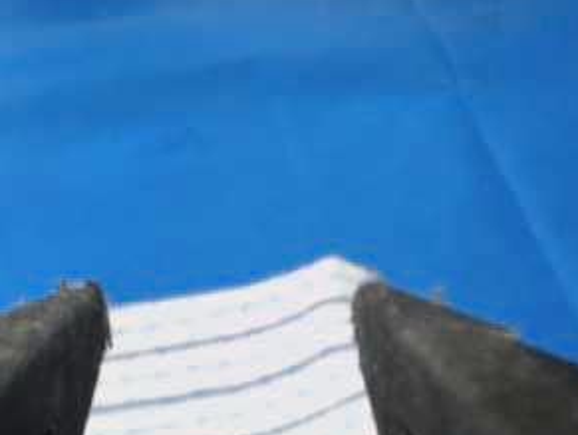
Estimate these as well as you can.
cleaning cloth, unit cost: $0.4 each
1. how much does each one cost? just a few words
$0.4 each
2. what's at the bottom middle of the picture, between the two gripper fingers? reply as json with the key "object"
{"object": "a white, cloth-like piece with dark stripes"}
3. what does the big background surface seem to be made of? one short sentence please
it looks like a smooth sheet of cloth or plastic with a few creases.
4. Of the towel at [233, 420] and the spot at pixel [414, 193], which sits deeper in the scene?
The spot at pixel [414, 193]
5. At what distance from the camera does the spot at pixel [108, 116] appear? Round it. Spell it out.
Sixty-seven centimetres
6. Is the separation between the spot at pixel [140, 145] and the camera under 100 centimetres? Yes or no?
Yes
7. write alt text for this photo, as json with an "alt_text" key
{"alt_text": "two dark gripper fingers with a striped white piece between them, over a blue surface"}
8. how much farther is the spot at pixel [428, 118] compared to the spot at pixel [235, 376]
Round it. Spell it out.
Fourteen centimetres
